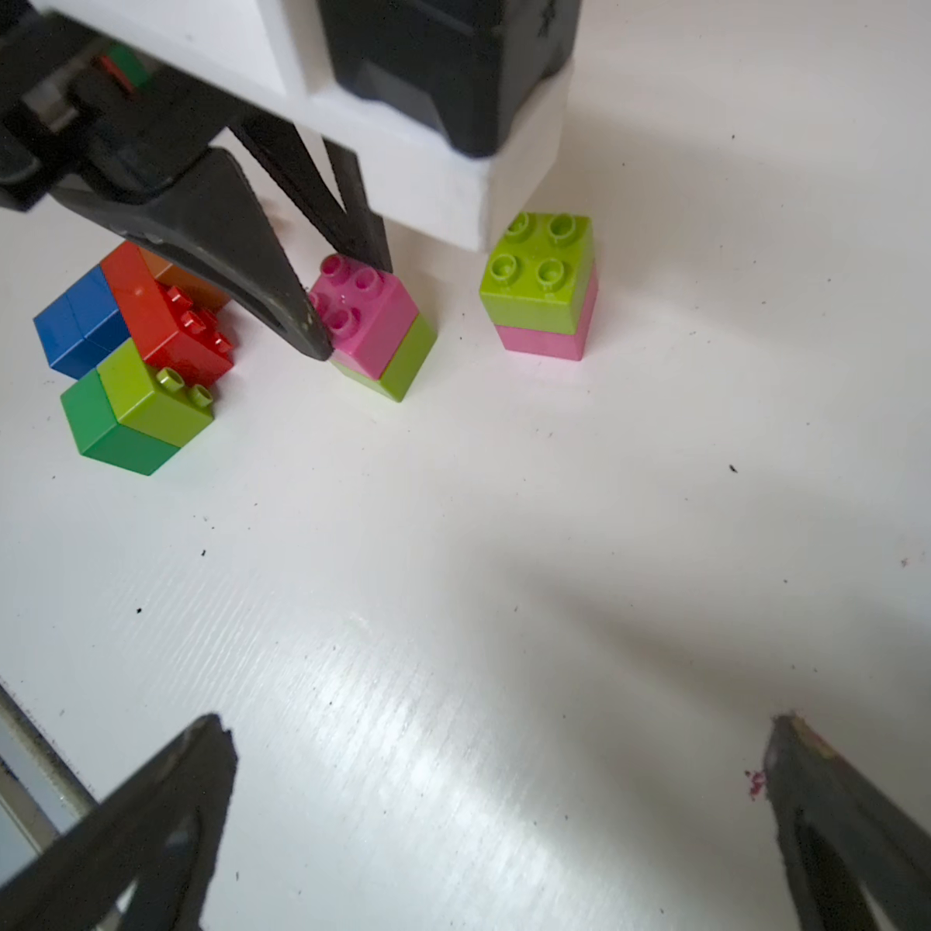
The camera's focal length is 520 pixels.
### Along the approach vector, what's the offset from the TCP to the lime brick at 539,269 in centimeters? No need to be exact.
12

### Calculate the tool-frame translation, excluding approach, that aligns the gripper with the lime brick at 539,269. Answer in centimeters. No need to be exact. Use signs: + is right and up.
(1, 6)

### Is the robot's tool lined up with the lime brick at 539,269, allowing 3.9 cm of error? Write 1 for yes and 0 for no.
0

